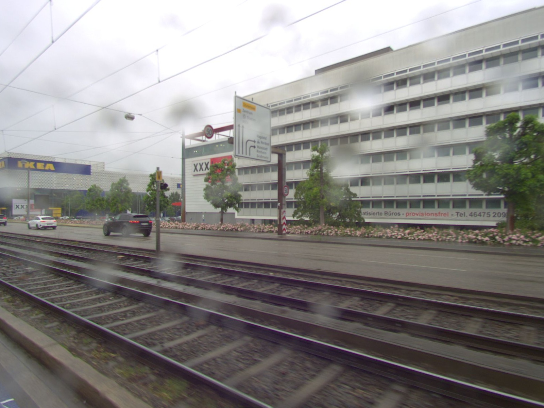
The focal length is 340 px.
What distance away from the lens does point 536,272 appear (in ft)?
32.2

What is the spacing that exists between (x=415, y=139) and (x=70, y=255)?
46775mm

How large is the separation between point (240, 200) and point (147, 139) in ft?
62.6

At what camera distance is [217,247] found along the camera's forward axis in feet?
55.4

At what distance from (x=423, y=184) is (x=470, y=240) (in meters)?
32.0

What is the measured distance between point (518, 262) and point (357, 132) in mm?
43517

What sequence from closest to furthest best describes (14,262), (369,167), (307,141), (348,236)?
(14,262), (348,236), (369,167), (307,141)

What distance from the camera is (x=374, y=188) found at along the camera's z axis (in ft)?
173

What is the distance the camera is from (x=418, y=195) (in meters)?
48.9

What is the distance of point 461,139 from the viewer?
45.7 m

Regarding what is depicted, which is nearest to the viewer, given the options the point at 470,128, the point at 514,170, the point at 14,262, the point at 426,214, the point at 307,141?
the point at 14,262

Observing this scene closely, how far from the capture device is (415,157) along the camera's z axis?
49312 millimetres

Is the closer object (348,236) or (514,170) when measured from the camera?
(514,170)

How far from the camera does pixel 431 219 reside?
47.8 meters

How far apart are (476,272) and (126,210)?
155 ft

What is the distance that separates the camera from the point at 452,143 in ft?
148

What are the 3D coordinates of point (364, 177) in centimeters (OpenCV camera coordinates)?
(1430, -389, 5366)

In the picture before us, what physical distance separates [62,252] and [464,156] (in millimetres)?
46548

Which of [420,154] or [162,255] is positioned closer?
[162,255]

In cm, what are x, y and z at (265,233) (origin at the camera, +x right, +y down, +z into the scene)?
(-52, 226, 2705)

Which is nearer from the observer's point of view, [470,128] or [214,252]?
[214,252]

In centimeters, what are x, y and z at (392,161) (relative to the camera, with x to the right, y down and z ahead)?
(1767, -613, 5129)

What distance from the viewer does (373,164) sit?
173 feet
